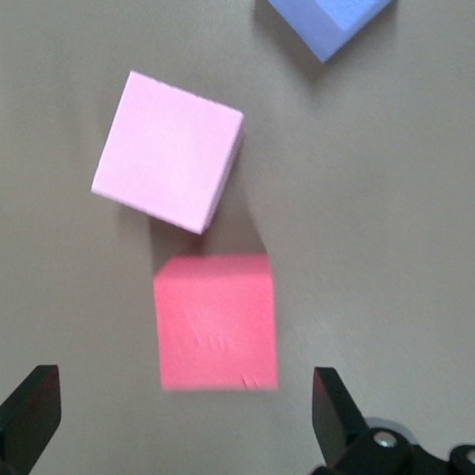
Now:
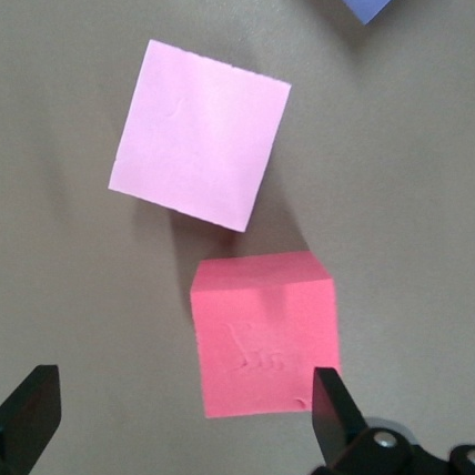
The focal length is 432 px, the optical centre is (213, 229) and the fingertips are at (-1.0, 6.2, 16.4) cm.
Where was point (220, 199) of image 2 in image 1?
[180, 203]
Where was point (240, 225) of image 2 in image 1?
[196, 226]
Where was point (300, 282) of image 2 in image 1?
[244, 277]
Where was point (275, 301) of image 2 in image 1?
[224, 292]
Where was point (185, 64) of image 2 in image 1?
[158, 92]
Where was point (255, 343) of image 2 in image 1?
[206, 328]
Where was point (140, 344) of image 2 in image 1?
[117, 328]
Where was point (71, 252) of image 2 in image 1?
[63, 244]
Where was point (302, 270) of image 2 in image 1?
[251, 268]
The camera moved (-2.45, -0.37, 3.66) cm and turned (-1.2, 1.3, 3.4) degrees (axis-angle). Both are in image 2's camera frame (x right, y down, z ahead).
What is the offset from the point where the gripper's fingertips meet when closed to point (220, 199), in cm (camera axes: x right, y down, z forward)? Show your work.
In image 1: (180, 203)
Lens distortion: small
Without the rotation = (180, 203) rotated by (1.2, -1.3, -3.4) degrees = (168, 196)
Shift in x = 168 - 220 = -52 px
Pixels from centre = 168 - 213 = -45 px
Depth = (focal length * move right - pixels from centre * move ahead) / shift = (432 * (-2.45) - (-45) * 3.66) / (-52) = (-1058.4 - (-164.7)) / (-52) = -893.7 / (-52) = 17.2 cm
Right of the camera = (x - centre x) * depth / focal length = (220 - 213) * 17.2 / 432 = 0.3 cm
Down from the camera = (y - centre y) * depth / focal length = (199 - 229) * 17.2 / 432 = -1.2 cm
Offset = (right, down, depth) - fingertips = (0.3, -1.2, 17.2) - (-1.0, 6.2, 16.4) = (1.3, -7.4, 0.8) cm
If I closed now, would that point be between the fingertips? no
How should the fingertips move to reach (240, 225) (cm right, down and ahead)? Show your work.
In image 1: (196, 226)
Lens distortion: small
Without the rotation = (196, 226) rotated by (1.2, -1.3, -3.4) degrees = (186, 218)
Shift in x = 186 - 240 = -54 px
Pixels from centre = 186 - 213 = -27 px
Depth = (focal length * move right - pixels from centre * move ahead) / shift = (432 * (-2.45) - (-27) * 3.66) / (-54) = (-1058.4 - (-98.82)) / (-54) = -959.58 / (-54) = 17.8 cm
Right of the camera = (x - centre x) * depth / focal length = (240 - 213) * 17.8 / 432 = 1.1 cm
Down from the camera = (y - centre y) * depth / focal length = (225 - 229) * 17.8 / 432 = -0.2 cm
Offset = (right, down, depth) - fingertips = (1.1, -0.2, 17.8) - (-1.0, 6.2, 16.4) = (2.1, -6.4, 1.4) cm
If I closed now, would that point be between the fingertips? no
